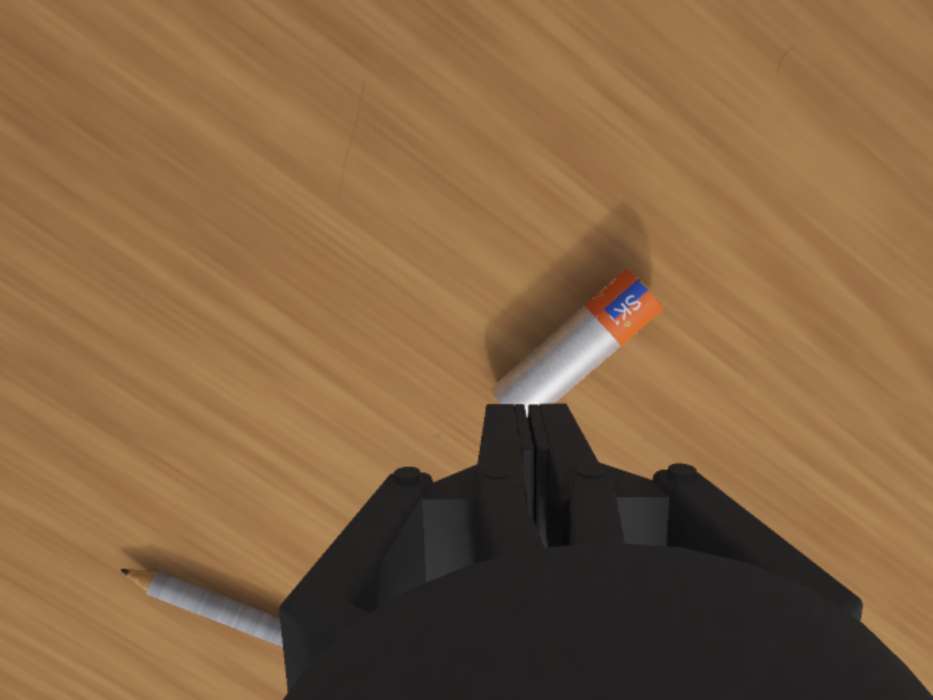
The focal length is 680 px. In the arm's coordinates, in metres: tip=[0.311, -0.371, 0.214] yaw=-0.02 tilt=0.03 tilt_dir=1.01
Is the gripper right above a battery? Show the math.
Battery: pixel (580, 343)
Going straight down, the gripper lands at: (501, 337)
Offset right in the image ≈ 0.029 m
Offset up in the image ≈ 0.002 m
Image right, in the arm's axes = (cos(yaw), sin(yaw)) = (cos(-0.02), sin(-0.02)) = (1.000, -0.020)
Image up, in the arm's axes = (-sin(yaw), cos(yaw)) = (0.020, 1.000)
Move = offset right × image right + offset up × image up = 0.029 × (1.000, -0.020) + 0.002 × (0.020, 1.000) = (0.029, 0.001) m
New position = tip + move = (0.311, -0.371) + (0.029, 0.001) = (0.340, -0.370) m
Distance to move = √(0.029² + 0.001²) = 0.029 m
Lined up (within 0.02 m)? 0.029 ≥ 0.02, so no
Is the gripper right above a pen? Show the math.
Pen: pixel (209, 604)
Going straight down, the gripper lands at: (501, 337)
Offset right in the image ≈ -0.127 m
Offset up in the image ≈ -0.113 m
Image right, in the arm's axes = (cos(yaw), sin(yaw)) = (cos(-0.02), sin(-0.02)) = (1.000, -0.020)
Image up, in the arm's axes = (-sin(yaw), cos(yaw)) = (0.020, 1.000)
Move = offset right × image right + offset up × image up = -0.127 × (1.000, -0.020) + (-0.113) × (0.020, 1.000) = (-0.129, -0.110) m
New position = tip + move = (0.311, -0.371) + (-0.129, -0.110) = (0.182, -0.481) m
Distance to move = √((-0.129)² + (-0.110)²) = 0.170 m
Lined up (within 0.02 m)? 0.170 ≥ 0.02, so no
